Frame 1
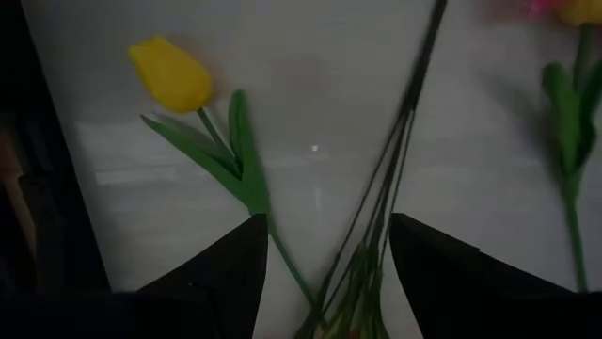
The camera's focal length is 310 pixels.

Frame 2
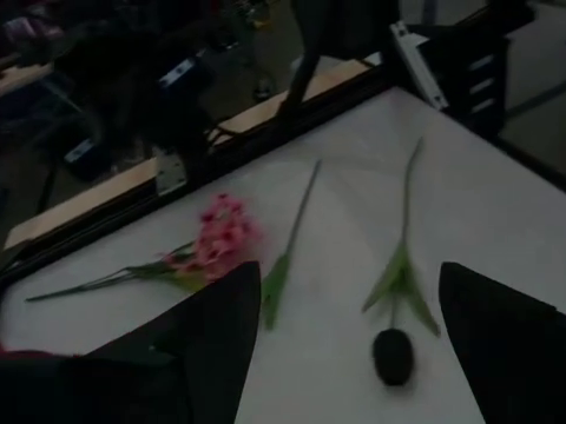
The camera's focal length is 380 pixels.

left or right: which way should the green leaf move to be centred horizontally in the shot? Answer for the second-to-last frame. right
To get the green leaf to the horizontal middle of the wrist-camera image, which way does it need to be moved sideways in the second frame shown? left
